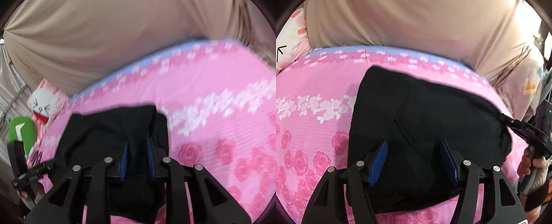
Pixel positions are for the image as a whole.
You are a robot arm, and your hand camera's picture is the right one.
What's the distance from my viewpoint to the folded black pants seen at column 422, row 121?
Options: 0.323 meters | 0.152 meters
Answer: 0.152 meters
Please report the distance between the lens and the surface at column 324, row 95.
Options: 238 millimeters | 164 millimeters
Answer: 164 millimeters
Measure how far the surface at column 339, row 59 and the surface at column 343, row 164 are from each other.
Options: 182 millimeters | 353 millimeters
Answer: 353 millimeters
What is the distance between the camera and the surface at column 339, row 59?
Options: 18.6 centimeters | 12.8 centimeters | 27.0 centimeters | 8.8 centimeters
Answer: 27.0 centimeters
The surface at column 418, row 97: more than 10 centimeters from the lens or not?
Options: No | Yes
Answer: Yes
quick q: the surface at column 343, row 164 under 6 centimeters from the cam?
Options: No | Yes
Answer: No
